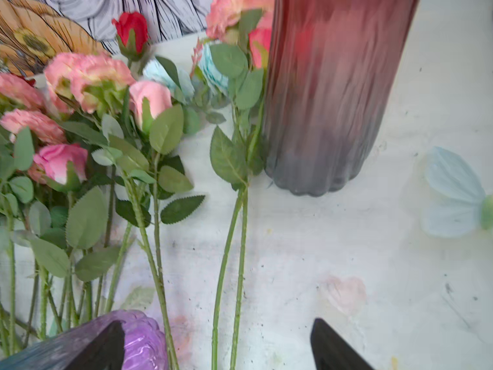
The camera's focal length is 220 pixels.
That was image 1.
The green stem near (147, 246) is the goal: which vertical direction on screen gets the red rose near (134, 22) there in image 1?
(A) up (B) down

(B) down

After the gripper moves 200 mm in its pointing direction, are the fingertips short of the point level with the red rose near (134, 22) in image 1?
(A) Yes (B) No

(A) Yes

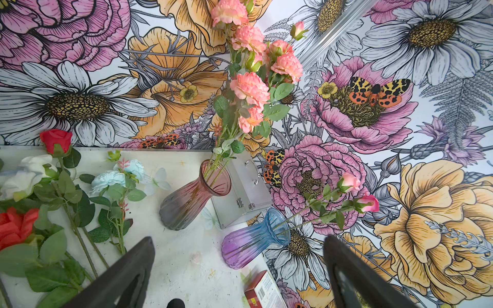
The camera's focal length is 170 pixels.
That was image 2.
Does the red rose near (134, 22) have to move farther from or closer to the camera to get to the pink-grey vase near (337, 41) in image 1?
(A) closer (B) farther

(A) closer

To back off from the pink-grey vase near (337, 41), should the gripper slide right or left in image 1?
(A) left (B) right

(A) left

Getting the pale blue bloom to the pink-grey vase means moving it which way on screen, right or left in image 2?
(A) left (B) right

(B) right

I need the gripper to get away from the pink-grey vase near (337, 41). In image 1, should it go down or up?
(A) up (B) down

(B) down

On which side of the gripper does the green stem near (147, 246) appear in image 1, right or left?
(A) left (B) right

(A) left

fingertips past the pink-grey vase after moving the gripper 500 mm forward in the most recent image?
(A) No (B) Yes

(B) Yes

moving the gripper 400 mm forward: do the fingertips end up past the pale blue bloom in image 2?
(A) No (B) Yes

(B) Yes

